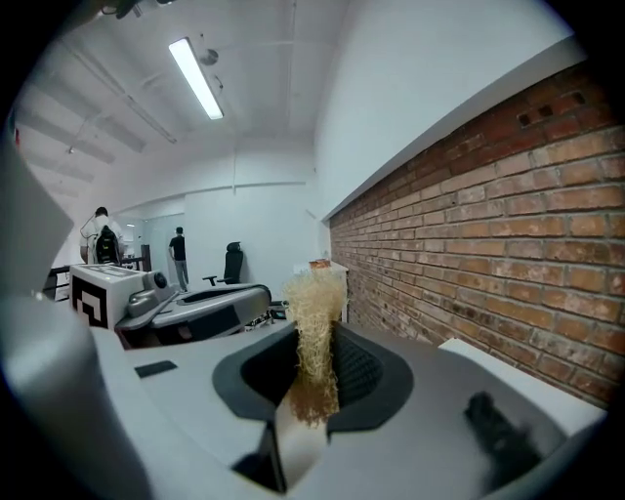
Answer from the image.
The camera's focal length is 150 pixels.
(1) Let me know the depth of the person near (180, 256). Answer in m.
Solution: 2.20 meters
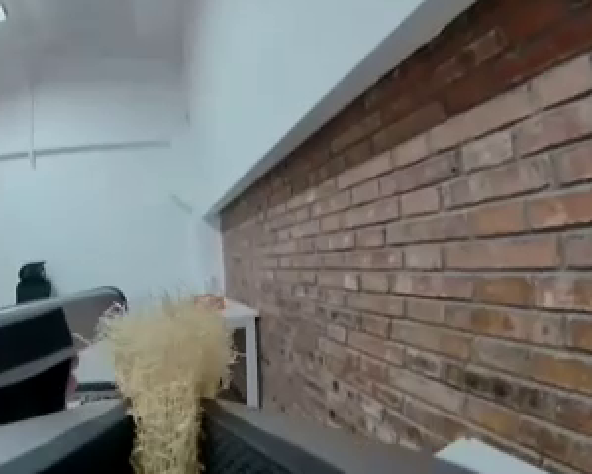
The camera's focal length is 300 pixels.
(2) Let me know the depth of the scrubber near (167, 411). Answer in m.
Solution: 0.08 meters
